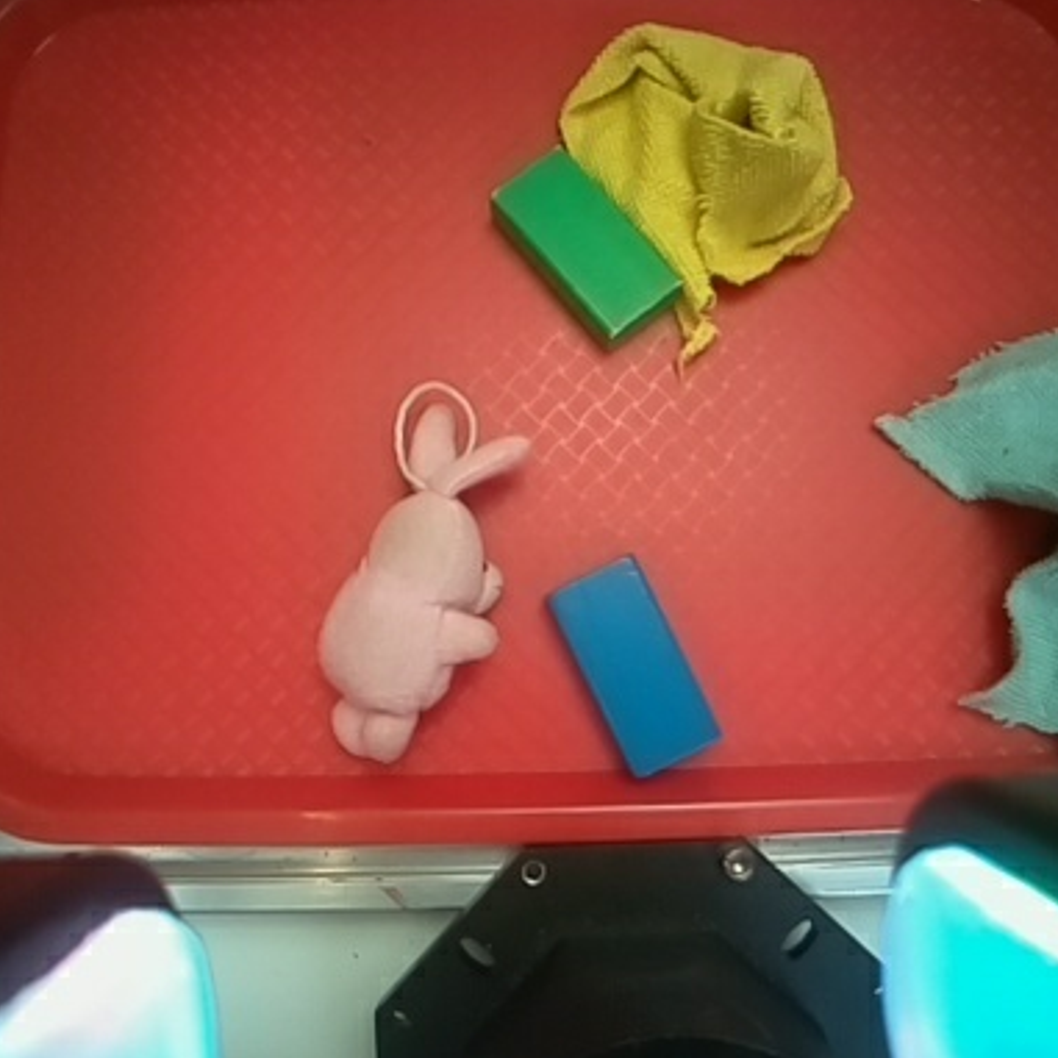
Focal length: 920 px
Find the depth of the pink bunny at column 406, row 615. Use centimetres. ~25.2 cm
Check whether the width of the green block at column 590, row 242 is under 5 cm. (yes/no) yes
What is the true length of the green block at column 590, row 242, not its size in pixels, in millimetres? ~59 mm
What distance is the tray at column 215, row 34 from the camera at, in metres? ~0.294 m
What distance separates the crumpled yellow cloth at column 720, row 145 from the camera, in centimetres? ~25.6 cm
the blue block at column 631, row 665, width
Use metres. ~0.029 m
